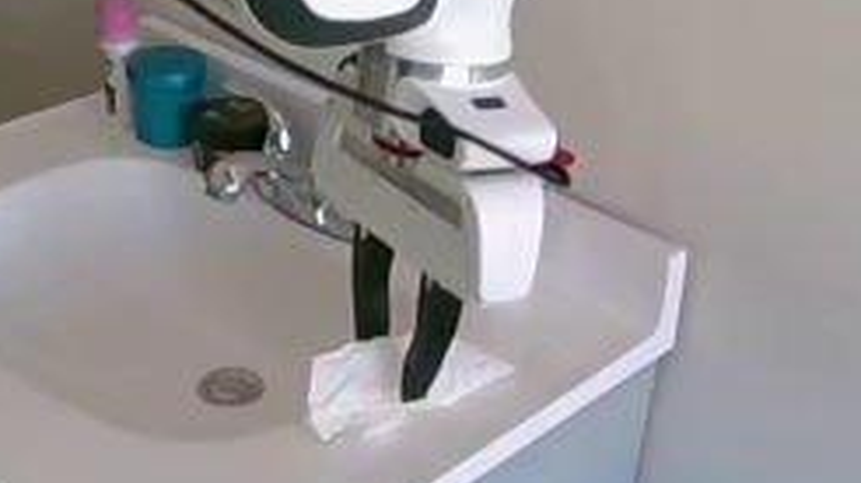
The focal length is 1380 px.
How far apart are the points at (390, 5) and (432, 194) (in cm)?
12.6
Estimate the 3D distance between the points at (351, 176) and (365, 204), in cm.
2.3
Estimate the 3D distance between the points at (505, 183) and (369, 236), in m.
0.144
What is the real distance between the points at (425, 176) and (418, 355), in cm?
11.4
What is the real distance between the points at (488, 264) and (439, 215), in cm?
5.0
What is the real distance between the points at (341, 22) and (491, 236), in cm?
14.2
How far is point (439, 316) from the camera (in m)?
0.832
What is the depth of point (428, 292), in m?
0.828
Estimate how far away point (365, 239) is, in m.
0.881
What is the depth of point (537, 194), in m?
0.765
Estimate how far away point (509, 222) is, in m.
0.758
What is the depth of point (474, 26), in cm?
75.5
